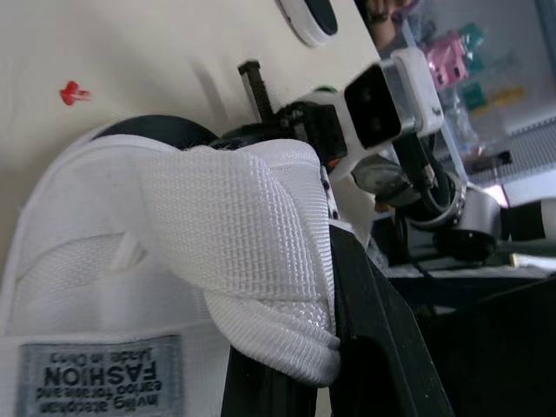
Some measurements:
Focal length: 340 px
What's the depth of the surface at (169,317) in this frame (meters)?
The surface at (169,317) appears at a camera distance of 0.096 m.
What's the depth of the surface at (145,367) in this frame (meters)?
The surface at (145,367) appears at a camera distance of 0.093 m.
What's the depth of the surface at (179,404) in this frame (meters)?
The surface at (179,404) appears at a camera distance of 0.094 m.
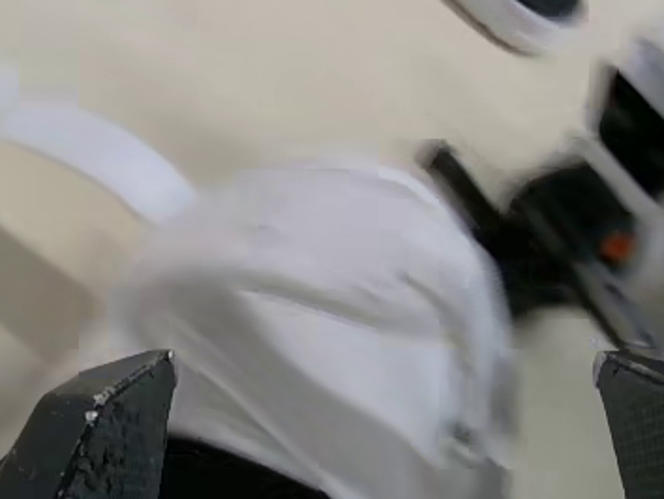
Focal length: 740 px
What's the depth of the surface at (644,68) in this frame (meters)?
The surface at (644,68) appears at a camera distance of 0.225 m.
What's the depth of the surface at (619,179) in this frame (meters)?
The surface at (619,179) appears at a camera distance of 0.257 m.
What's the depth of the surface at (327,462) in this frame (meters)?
The surface at (327,462) appears at a camera distance of 0.154 m.
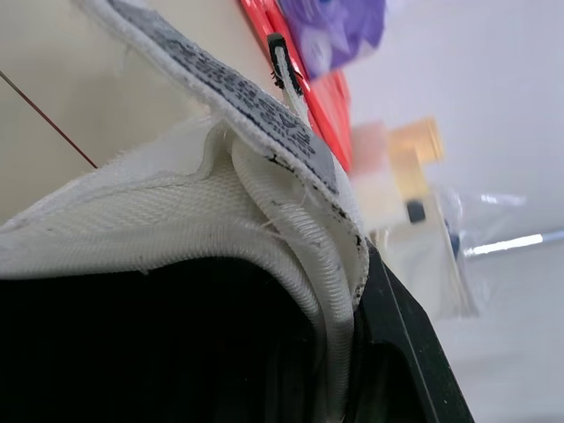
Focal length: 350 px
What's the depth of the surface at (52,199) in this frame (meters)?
The surface at (52,199) appears at a camera distance of 0.070 m.
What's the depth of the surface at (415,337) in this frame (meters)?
The surface at (415,337) appears at a camera distance of 0.061 m.
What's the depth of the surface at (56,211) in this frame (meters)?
The surface at (56,211) appears at a camera distance of 0.068 m.
